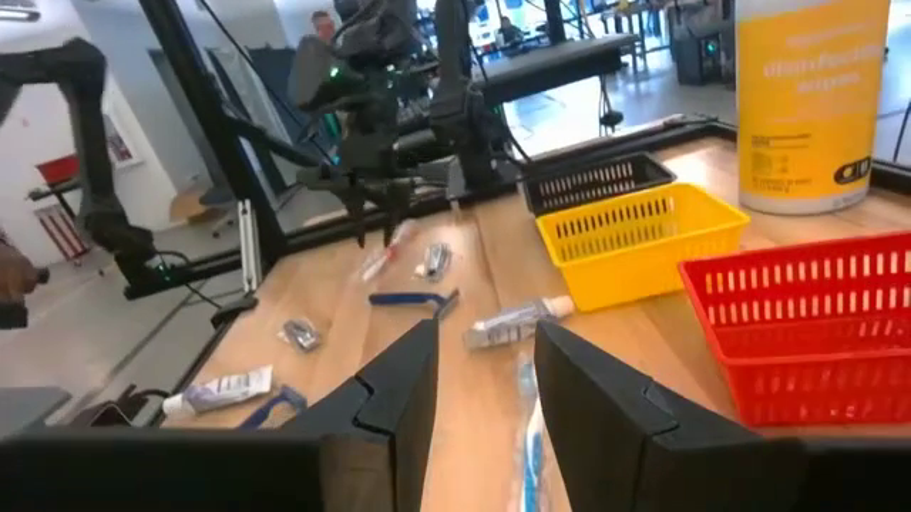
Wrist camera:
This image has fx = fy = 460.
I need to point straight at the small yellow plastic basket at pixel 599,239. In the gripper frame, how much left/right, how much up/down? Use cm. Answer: Right: 13.6 cm and down: 8.8 cm.
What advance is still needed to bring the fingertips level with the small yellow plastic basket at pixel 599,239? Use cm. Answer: ~34.9 cm.
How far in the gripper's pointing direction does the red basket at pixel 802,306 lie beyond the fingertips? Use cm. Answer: ~19.1 cm.
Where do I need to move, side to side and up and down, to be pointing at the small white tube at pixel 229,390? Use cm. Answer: Left: 21.6 cm and down: 20.3 cm.
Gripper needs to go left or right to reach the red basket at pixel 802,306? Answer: Right.
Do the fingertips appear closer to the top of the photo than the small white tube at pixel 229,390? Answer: Yes.
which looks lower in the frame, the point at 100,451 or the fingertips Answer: The point at 100,451.
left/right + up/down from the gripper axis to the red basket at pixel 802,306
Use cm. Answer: Right: 23.1 cm and down: 8.6 cm.
